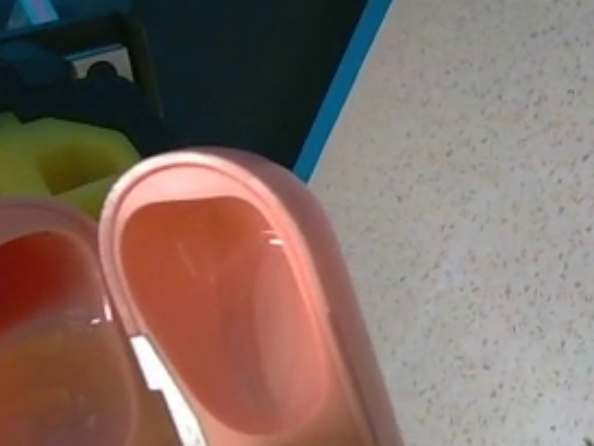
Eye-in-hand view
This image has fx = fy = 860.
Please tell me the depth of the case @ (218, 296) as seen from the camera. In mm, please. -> Roughly 90 mm.
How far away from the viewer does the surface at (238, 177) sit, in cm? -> It's roughly 8.1 cm from the lens.
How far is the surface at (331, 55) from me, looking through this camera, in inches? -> I'd estimate 29.0 in.
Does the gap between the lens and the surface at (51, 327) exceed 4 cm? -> Yes.
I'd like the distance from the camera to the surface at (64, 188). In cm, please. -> I'd estimate 13.0 cm.
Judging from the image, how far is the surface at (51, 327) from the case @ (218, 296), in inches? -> It's about 0.9 in.
